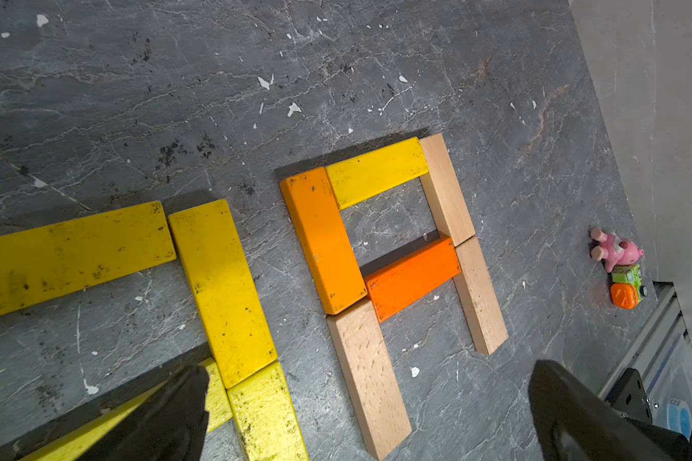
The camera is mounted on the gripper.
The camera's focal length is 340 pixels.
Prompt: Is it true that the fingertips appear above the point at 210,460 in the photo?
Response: yes

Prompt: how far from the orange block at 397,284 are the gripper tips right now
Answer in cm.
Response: 15.3

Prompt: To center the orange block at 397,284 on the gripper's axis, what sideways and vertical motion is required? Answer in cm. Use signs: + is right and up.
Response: [1.9, -7.6]

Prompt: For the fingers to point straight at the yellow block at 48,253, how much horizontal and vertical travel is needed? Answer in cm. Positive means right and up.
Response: [-14.0, 0.0]

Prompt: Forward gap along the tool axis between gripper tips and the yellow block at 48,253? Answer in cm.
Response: 6.0

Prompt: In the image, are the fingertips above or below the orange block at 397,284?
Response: below

